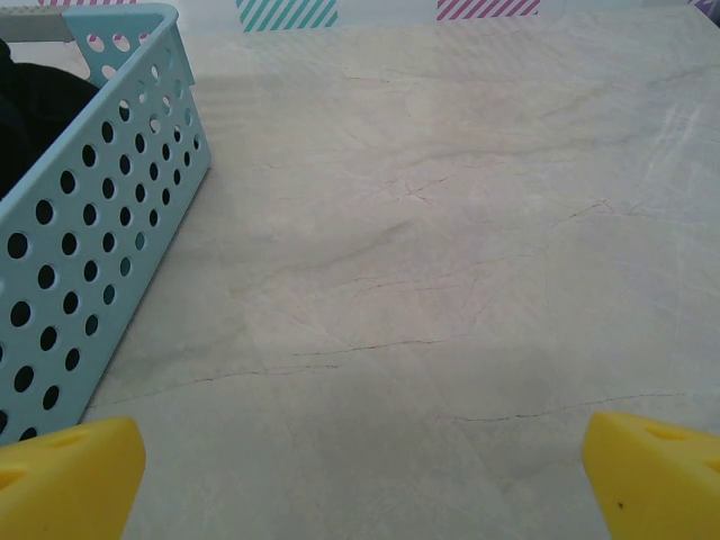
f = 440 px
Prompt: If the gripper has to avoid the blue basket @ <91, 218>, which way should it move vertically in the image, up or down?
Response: down

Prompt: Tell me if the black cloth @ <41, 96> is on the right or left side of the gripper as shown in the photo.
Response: left

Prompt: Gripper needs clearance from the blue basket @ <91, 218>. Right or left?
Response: right

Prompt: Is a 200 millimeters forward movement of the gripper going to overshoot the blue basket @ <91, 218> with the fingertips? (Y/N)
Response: Y

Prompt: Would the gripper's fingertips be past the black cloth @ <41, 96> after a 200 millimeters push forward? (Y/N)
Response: Y

